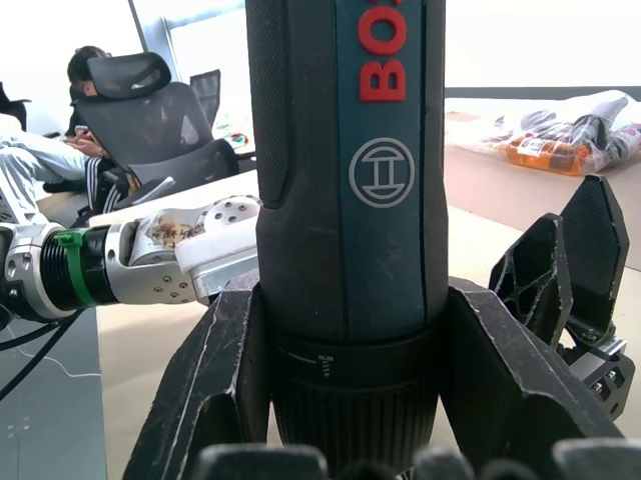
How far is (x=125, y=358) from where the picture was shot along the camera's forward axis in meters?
0.310

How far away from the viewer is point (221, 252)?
17.9cm

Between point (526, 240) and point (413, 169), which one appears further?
point (526, 240)

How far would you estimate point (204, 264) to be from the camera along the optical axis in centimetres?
17.9

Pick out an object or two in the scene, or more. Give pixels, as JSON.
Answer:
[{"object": "person", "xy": [60, 150]}]

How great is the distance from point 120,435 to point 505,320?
0.853ft

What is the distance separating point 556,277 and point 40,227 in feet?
0.978

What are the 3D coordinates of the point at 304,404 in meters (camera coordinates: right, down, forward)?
(-0.003, 0.033, 0.077)

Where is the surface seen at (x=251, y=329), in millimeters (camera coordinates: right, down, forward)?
(-12, 16, 69)

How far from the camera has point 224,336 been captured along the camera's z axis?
65 mm

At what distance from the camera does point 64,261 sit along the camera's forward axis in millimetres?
253

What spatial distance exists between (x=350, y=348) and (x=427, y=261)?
0.021m

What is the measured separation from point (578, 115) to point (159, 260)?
53.3cm

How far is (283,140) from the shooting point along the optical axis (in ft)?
0.217

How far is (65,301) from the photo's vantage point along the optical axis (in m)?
0.260

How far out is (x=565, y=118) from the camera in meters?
0.521

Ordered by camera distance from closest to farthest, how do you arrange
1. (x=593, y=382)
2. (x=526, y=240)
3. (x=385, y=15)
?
1. (x=385, y=15)
2. (x=526, y=240)
3. (x=593, y=382)

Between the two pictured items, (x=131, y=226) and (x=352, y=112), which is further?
(x=131, y=226)
